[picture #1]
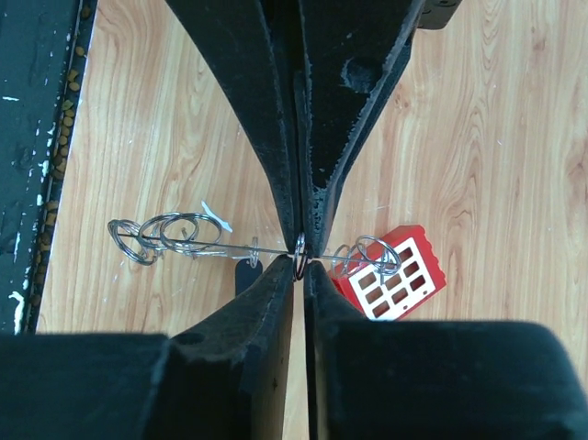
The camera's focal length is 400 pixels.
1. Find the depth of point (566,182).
46.9 cm
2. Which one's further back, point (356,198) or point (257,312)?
point (356,198)
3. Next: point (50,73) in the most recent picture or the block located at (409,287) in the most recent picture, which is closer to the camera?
point (50,73) in the most recent picture
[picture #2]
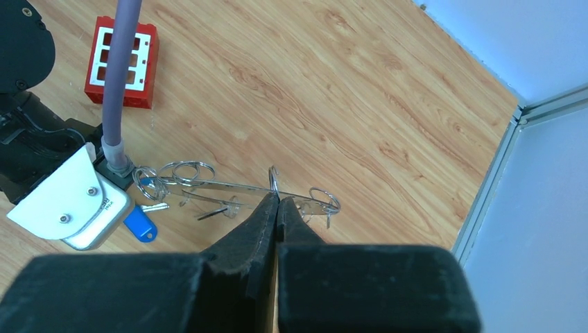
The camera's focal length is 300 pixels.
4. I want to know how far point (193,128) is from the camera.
37.9 cm
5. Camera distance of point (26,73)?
15.1 cm
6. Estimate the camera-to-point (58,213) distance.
16.8 cm
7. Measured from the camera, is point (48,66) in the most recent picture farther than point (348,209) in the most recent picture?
no
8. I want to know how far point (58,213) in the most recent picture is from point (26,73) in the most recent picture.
7.7 cm
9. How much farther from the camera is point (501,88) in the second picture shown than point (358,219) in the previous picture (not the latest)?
19.5 cm
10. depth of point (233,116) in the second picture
39.8 cm
